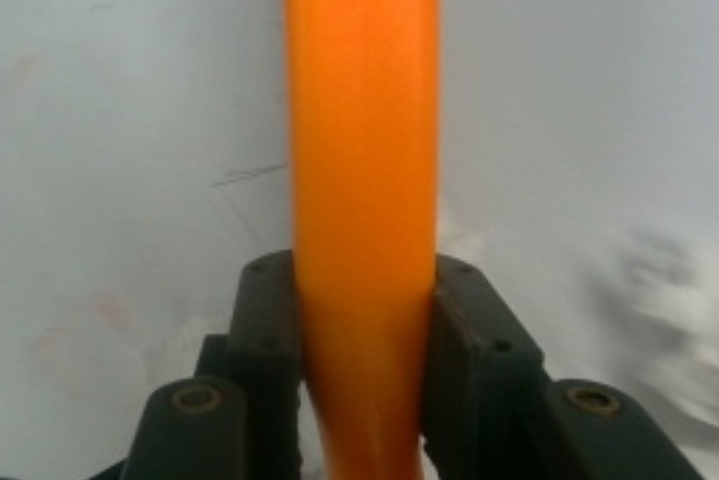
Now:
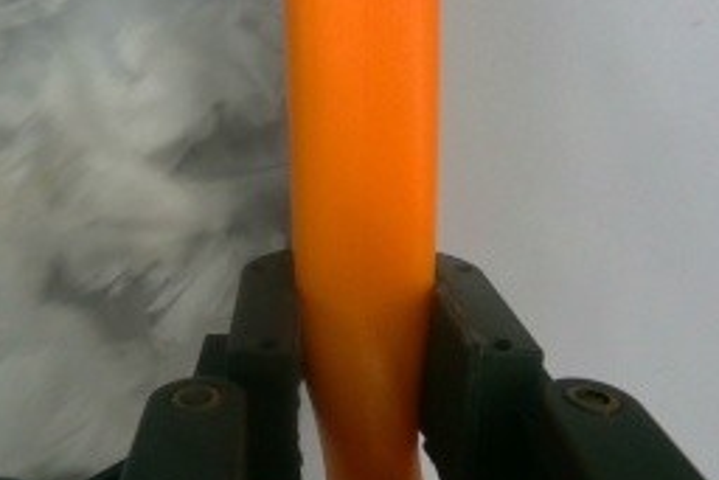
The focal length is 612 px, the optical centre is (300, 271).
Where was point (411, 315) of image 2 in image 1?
moved
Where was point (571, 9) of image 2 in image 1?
out of view
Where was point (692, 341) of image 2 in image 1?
out of view
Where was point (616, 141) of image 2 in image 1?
out of view
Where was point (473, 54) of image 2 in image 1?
out of view
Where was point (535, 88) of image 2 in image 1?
out of view
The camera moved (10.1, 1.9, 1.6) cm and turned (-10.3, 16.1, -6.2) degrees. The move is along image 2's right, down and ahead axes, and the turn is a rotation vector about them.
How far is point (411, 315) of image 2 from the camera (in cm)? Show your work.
Match in image 1: it moved, so can't triangulate
Estimated depth ≈ 9.1 cm
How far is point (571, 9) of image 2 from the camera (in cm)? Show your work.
Match in image 1: out of view, so can't triangulate
Estimated depth ≈ 16.3 cm
